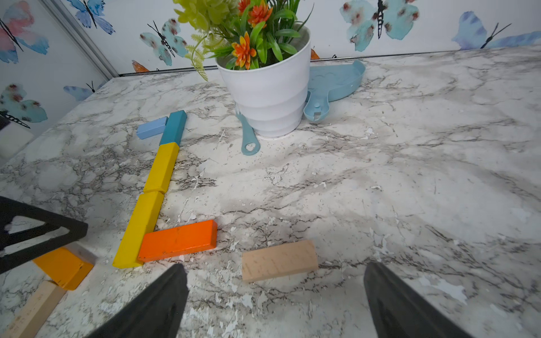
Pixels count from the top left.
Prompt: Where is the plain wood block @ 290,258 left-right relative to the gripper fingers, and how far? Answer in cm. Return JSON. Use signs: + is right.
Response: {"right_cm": 1.7}

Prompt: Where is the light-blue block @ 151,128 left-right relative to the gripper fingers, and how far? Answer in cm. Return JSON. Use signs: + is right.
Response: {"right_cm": -23.8}

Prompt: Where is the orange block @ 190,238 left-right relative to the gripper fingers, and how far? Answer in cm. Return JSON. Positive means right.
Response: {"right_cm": -9.5}

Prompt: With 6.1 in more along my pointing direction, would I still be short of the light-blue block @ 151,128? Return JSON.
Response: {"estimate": true}

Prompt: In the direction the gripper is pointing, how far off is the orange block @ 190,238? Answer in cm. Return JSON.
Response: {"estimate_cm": 9.8}

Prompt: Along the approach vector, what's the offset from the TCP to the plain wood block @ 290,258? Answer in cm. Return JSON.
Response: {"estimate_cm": 6.8}

